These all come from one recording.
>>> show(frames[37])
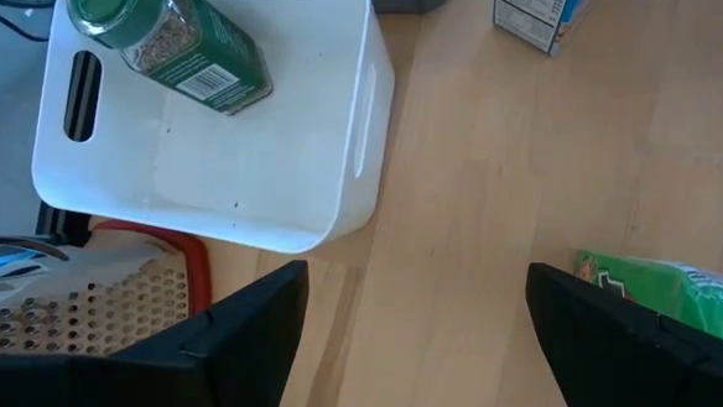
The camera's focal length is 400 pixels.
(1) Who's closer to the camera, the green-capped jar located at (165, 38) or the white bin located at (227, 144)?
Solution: Closer: the green-capped jar
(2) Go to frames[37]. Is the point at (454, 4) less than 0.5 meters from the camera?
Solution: Yes
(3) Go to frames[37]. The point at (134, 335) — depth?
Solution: 0.261 meters or so.
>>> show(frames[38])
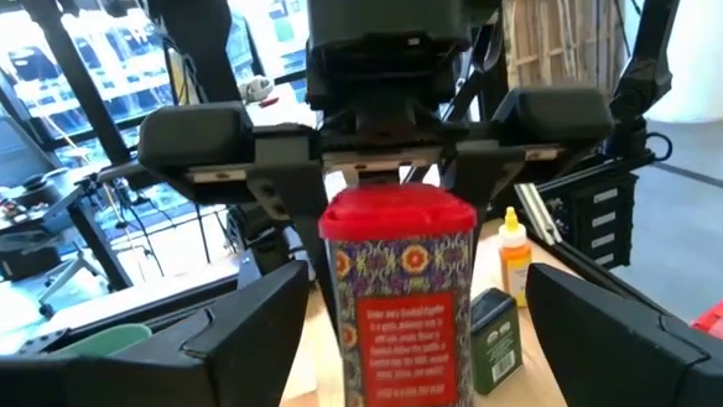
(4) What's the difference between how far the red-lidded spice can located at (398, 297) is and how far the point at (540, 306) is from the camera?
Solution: My estimate is 0.021 meters.
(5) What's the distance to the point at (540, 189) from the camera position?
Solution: Roughly 0.639 meters from the viewpoint.
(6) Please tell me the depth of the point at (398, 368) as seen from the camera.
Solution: Close to 0.120 meters.
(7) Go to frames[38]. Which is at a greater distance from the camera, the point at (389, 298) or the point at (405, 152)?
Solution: The farther one is the point at (405, 152).
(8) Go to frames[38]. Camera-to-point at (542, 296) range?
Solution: It's 0.094 meters away.
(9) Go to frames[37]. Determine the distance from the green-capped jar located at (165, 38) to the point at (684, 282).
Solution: approx 0.235 meters
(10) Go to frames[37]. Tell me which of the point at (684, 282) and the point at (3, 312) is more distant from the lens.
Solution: The point at (3, 312) sits farther back.
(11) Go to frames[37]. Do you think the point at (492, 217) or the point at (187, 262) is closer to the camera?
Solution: The point at (492, 217) is closer to the camera.
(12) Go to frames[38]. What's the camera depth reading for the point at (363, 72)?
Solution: Approximately 0.155 meters.
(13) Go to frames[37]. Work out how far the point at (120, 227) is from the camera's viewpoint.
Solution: It's roughly 0.305 meters from the lens.
